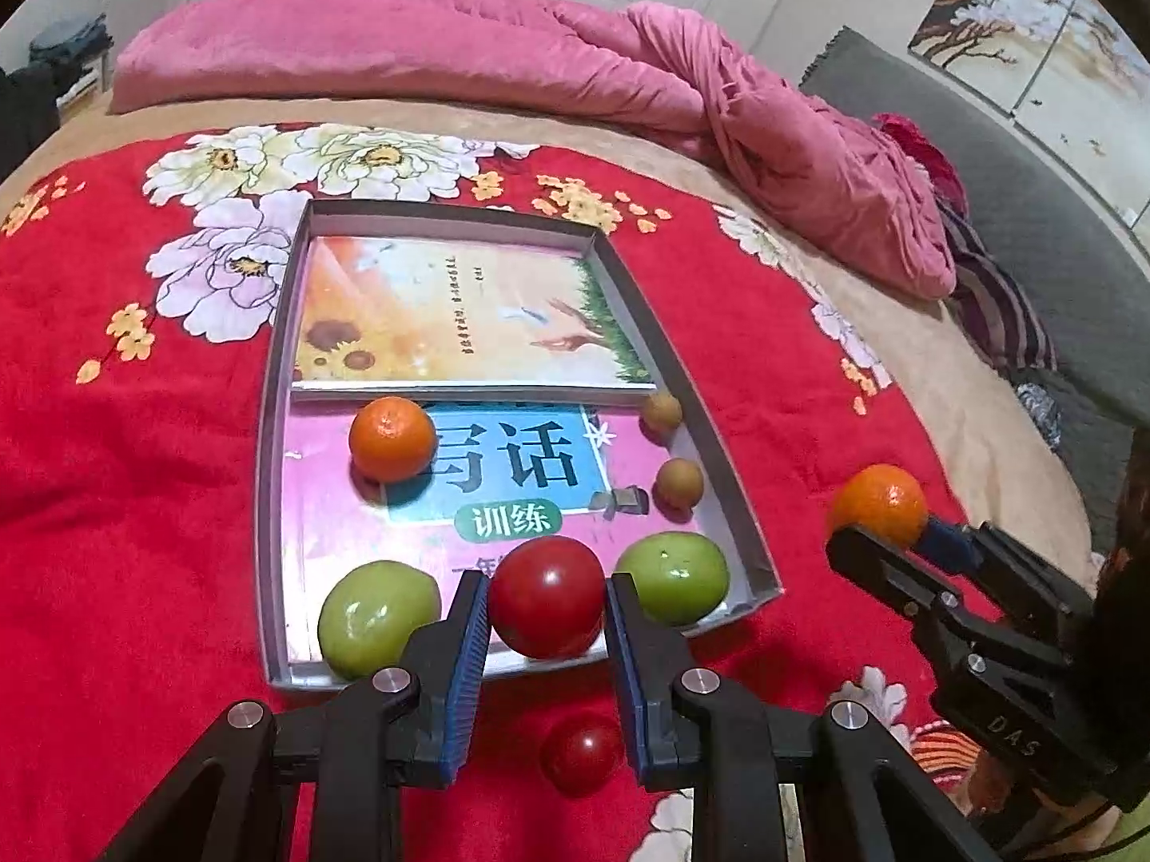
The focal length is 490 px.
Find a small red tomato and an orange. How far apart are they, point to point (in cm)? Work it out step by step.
Small red tomato: at (546, 596), depth ≈ 10.6 cm
Orange: at (391, 434), depth ≈ 19.9 cm
Gap across the image ≈ 7.8 cm
Depth gap = 19.9 − 10.6 = 9.3 cm
Total distance = √(gap across the image² + depth gap²) = √(7.8² + 9.3²) = 12.1 cm
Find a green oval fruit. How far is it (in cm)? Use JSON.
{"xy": [372, 610], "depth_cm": 14.8}
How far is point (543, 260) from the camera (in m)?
0.34
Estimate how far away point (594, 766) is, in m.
0.17
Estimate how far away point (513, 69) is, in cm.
51.3
